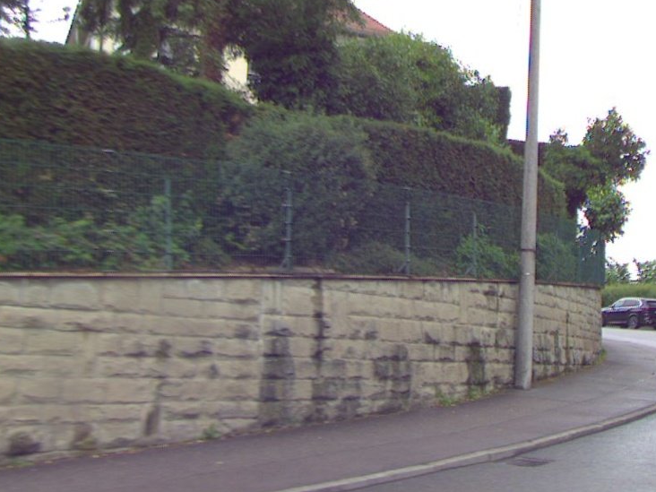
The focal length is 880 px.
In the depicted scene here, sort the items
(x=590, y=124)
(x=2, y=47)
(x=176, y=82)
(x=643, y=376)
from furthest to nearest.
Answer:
(x=590, y=124), (x=643, y=376), (x=176, y=82), (x=2, y=47)

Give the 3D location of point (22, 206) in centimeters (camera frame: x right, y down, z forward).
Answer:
(-326, -40, 940)

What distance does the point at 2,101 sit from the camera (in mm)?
9156

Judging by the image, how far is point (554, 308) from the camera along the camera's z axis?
18023mm

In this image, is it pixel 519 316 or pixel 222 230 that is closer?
pixel 222 230

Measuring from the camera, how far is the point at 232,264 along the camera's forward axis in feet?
36.1

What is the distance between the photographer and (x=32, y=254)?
29.6 feet

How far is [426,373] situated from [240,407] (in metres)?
3.72

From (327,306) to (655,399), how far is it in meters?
6.25

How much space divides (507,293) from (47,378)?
9.30m

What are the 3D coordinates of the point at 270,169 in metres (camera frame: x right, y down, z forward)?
(-0.73, -0.93, 11.23)

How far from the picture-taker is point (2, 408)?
8.34 m

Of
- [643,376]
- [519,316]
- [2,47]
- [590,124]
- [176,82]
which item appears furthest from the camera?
[590,124]

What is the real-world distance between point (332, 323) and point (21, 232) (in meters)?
4.22

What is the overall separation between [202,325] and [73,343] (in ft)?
5.36

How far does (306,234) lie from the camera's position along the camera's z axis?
11.8 metres

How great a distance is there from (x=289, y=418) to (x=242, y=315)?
4.68 feet

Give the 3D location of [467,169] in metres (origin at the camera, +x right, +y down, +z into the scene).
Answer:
(2.44, -1.27, 15.62)

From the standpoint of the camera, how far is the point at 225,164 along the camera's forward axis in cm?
1094

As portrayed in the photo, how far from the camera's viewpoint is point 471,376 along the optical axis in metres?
14.3

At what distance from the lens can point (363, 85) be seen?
15627 millimetres

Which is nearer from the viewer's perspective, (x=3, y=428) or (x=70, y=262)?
(x=3, y=428)

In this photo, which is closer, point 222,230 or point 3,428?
point 3,428
